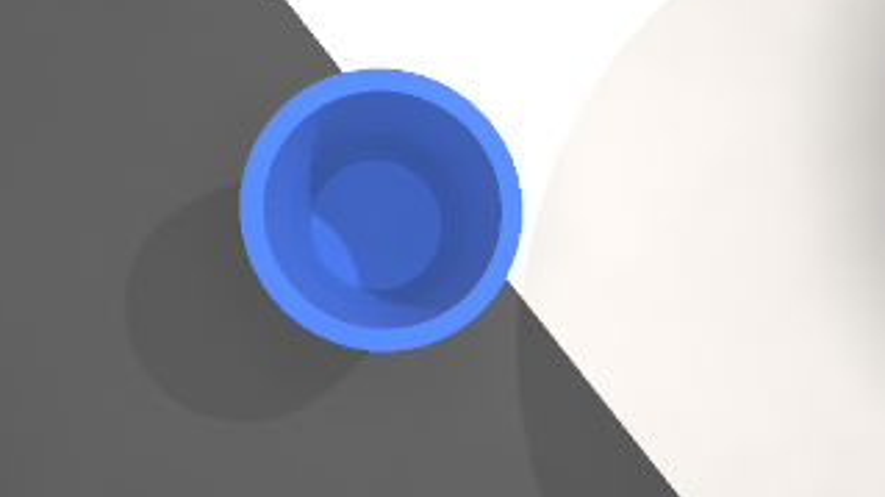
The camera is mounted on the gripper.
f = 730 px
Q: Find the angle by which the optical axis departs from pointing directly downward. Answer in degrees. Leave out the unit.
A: 8
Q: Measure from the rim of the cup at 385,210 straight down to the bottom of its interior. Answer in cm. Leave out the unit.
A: 4.3
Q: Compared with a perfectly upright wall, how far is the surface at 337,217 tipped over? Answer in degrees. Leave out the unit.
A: 90
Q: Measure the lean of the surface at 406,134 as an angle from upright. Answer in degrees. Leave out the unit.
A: 12
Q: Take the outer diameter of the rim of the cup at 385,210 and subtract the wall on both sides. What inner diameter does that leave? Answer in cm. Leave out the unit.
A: 5.4
